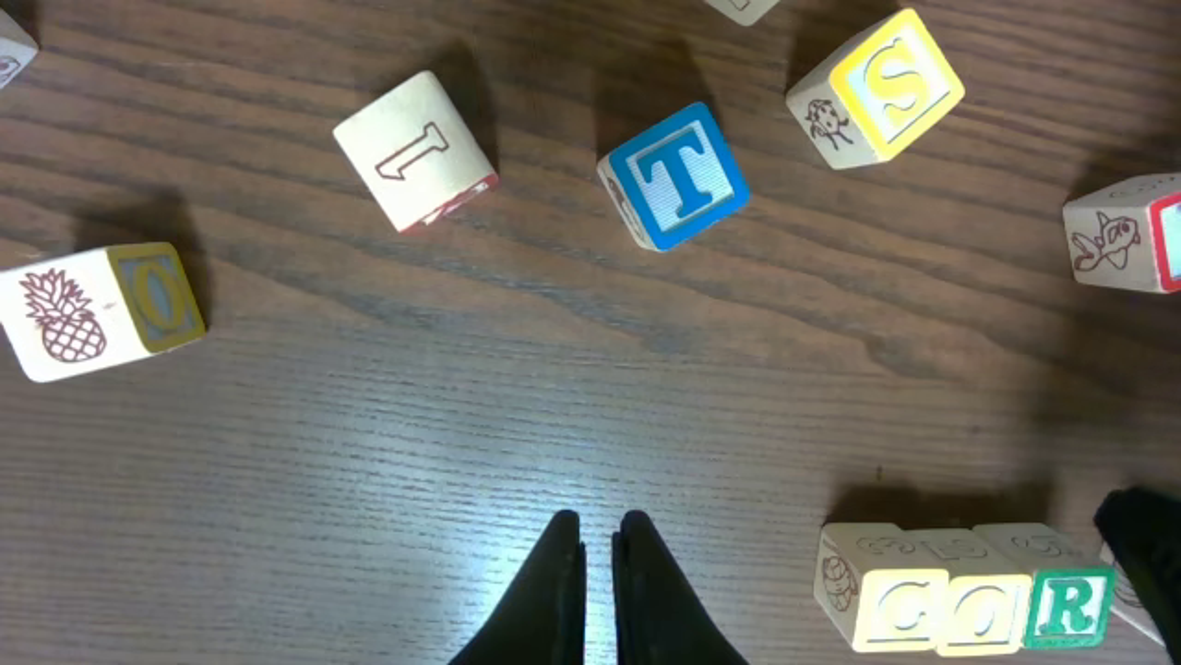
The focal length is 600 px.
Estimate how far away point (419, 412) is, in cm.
19.6
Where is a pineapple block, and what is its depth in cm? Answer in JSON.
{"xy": [102, 305], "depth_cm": 15.2}
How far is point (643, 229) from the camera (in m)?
0.164
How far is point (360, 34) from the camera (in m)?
0.173
